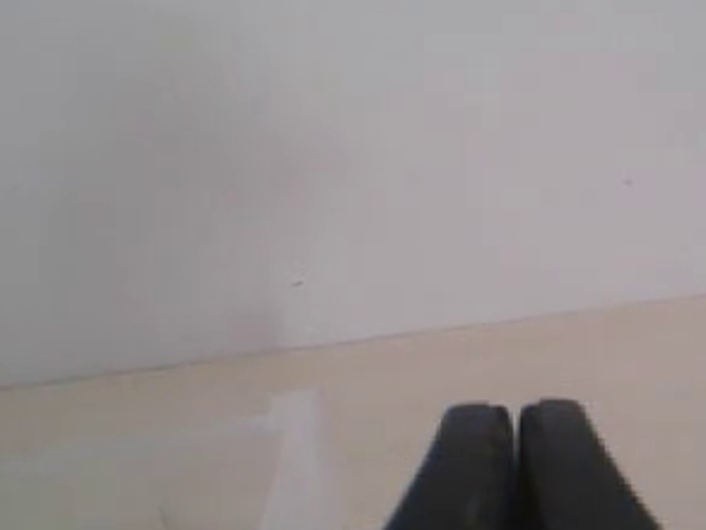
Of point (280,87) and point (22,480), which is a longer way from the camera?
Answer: Point (280,87)
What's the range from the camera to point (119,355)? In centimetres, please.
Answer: 75.1 centimetres
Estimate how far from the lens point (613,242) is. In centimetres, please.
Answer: 70.2 centimetres
